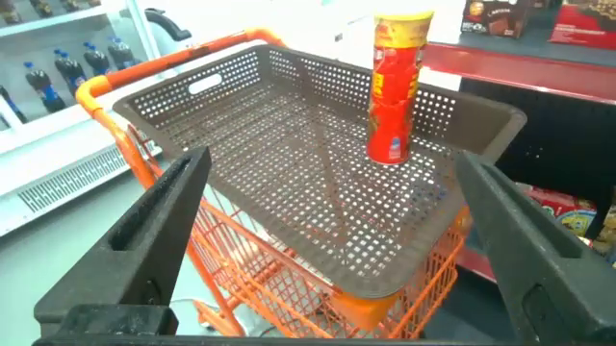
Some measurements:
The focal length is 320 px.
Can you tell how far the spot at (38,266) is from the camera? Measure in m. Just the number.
1.255
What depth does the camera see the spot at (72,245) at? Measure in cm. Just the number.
131.8
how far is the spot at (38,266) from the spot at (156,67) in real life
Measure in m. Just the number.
1.199
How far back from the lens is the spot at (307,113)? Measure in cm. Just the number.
58.8
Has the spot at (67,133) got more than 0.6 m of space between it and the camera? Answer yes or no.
yes
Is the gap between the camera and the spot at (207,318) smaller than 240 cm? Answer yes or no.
yes
